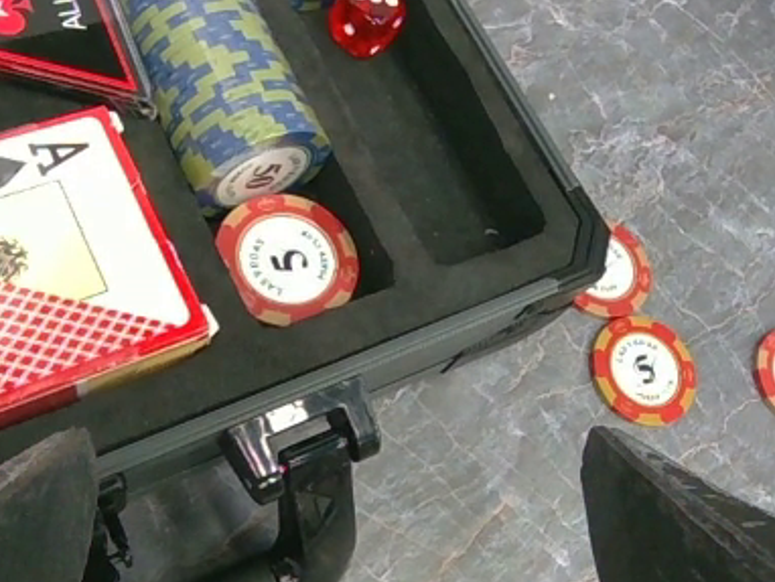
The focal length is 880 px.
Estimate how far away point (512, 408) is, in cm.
28.9
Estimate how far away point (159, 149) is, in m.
0.224
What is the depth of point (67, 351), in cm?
19.2
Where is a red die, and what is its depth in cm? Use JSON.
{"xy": [370, 11], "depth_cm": 27.0}
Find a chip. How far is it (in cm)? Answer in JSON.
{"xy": [644, 366], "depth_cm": 30.4}
